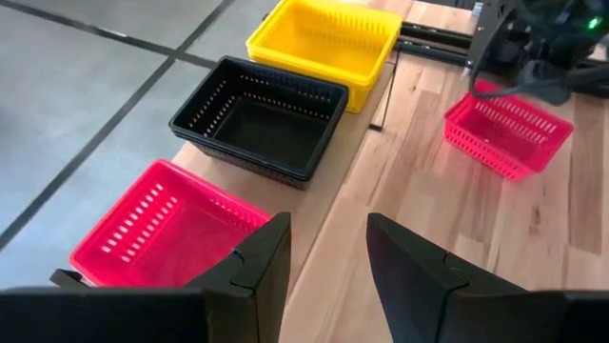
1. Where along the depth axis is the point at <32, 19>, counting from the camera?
About 2195 mm.
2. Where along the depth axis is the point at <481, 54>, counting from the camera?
About 572 mm.
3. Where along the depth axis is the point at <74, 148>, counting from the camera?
About 1587 mm.
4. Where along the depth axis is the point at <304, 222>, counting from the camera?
About 319 mm.
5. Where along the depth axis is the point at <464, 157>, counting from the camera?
About 506 mm.
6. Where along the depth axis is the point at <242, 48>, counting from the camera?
About 1884 mm.
